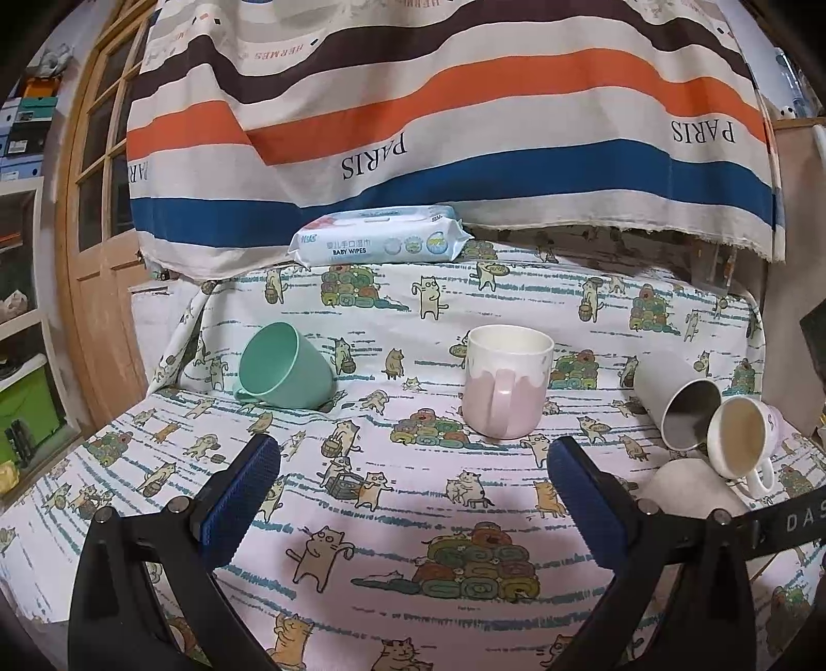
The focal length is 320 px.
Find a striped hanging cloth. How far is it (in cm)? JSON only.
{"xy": [439, 104], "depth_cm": 33.2}
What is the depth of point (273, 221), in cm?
38.5
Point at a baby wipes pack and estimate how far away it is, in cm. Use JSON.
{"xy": [380, 235], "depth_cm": 34.1}
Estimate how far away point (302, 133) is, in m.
0.341
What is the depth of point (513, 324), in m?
0.354
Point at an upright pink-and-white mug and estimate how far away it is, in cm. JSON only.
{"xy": [502, 384], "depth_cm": 25.8}
